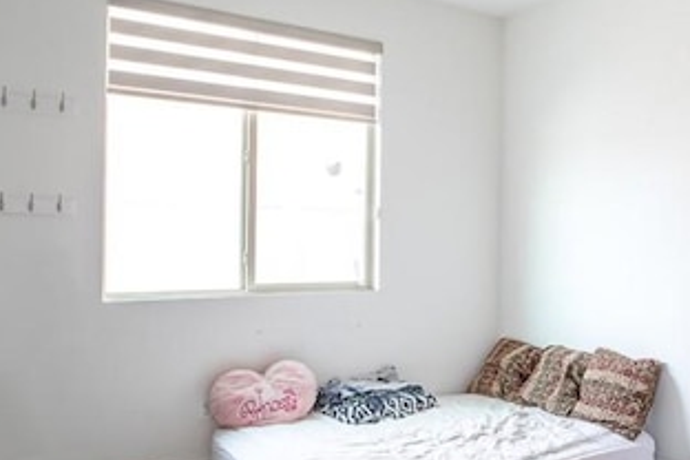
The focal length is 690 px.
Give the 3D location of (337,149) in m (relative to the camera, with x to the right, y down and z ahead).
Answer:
(-0.02, -0.46, 3.99)

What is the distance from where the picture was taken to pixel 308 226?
12.8 feet

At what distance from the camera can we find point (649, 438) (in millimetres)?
3150

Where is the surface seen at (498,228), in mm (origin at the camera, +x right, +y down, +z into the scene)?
(1015, -7, 4389)

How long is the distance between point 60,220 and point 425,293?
194cm

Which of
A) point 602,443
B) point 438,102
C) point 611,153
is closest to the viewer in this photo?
point 602,443

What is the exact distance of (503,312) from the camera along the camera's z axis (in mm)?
4340

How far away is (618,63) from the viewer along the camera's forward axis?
3.53 meters

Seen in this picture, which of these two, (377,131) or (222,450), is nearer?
(222,450)

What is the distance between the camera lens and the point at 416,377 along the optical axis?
13.4ft

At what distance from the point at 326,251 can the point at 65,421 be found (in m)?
1.48

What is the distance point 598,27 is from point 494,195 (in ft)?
4.05

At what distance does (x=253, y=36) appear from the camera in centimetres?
372

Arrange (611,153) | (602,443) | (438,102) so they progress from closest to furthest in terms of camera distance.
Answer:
(602,443) < (611,153) < (438,102)

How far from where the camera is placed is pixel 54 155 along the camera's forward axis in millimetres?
3332

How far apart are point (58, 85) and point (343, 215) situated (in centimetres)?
151

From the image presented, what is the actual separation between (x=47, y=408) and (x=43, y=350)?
252 millimetres

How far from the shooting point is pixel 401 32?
13.4 ft

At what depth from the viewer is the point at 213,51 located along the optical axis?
11.9 ft

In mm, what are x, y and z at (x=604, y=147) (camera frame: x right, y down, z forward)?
(1432, -460, 3598)

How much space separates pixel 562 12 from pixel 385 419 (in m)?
2.52

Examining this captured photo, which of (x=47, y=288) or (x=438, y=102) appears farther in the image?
(x=438, y=102)

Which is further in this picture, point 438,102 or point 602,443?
point 438,102
